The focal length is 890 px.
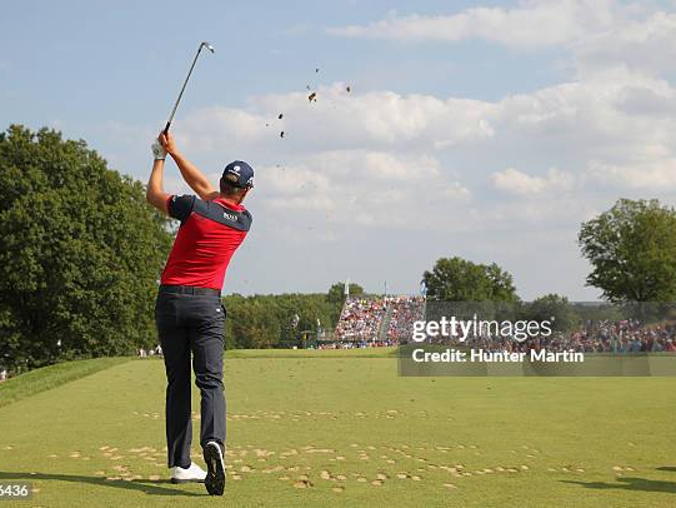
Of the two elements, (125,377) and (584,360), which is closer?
(125,377)

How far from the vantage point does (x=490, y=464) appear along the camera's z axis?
887 centimetres

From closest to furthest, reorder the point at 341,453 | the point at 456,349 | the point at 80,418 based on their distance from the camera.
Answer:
the point at 341,453, the point at 80,418, the point at 456,349

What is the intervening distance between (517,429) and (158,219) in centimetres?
5747

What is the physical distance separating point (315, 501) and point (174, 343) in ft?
6.23

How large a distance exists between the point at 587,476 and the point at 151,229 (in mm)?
51301

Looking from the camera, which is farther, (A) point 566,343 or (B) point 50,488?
(A) point 566,343

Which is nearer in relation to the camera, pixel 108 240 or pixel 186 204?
pixel 186 204

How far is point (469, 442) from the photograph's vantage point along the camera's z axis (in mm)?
10634

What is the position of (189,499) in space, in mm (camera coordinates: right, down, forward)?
(-1132, 1870, 6789)

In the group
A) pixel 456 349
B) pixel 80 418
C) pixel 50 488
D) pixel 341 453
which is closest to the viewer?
pixel 50 488

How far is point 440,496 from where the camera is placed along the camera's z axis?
23.4 feet

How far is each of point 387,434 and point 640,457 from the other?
311 cm

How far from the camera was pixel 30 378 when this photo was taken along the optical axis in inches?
927

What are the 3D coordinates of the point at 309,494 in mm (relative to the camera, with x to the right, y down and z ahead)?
(-226, 1894, 7029)

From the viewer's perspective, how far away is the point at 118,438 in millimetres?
10551

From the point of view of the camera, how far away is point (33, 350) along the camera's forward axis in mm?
48484

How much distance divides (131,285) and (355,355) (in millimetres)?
14889

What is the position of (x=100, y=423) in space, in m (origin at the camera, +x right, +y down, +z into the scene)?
(-3.25, 2.32, 12.19)

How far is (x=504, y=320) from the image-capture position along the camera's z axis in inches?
1319

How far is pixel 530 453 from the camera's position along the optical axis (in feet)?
32.0

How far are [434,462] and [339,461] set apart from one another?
0.95m

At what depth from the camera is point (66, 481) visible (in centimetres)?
753
